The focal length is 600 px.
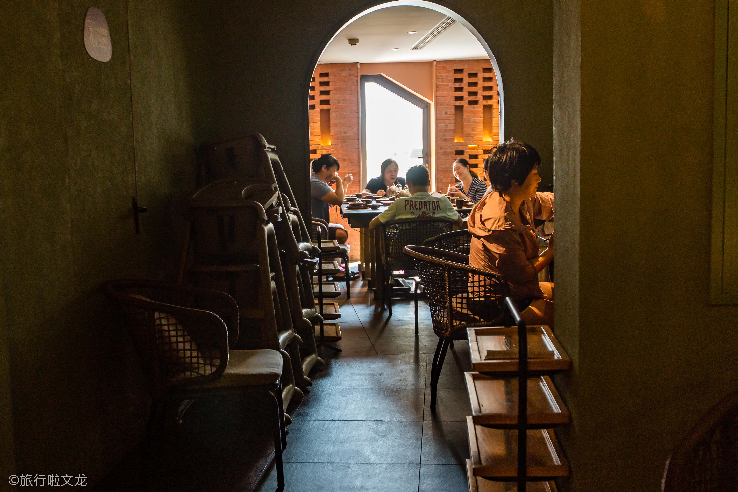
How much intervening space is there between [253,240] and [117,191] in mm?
672

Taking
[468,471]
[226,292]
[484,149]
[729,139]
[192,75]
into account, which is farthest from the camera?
[484,149]

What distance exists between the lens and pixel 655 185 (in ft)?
5.26

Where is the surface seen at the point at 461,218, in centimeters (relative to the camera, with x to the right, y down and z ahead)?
(95, -28, 614)

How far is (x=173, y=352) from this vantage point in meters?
2.28

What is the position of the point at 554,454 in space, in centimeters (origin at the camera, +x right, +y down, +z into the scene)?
(58, 65, 186)

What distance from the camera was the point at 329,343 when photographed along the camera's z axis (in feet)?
14.5

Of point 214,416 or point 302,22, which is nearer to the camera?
point 214,416

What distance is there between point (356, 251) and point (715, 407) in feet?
34.3

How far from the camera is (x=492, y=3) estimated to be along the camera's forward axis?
13.7 ft

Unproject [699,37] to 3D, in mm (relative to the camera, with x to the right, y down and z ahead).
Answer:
(864, -544, 1560)

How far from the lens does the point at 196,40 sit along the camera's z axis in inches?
153

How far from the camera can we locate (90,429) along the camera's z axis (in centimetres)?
234

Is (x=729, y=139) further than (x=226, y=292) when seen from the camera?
No

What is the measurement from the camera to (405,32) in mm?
8893

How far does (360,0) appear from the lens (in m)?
4.18

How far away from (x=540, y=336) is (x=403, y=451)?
968 mm

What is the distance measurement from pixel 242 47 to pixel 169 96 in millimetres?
1009

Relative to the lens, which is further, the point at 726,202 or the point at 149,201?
the point at 149,201

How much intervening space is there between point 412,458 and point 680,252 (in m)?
1.46

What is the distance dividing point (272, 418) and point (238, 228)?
3.20ft

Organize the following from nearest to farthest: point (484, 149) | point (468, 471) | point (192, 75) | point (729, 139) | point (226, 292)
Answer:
point (729, 139) < point (468, 471) < point (226, 292) < point (192, 75) < point (484, 149)

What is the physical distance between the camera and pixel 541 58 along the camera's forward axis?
4.21 m
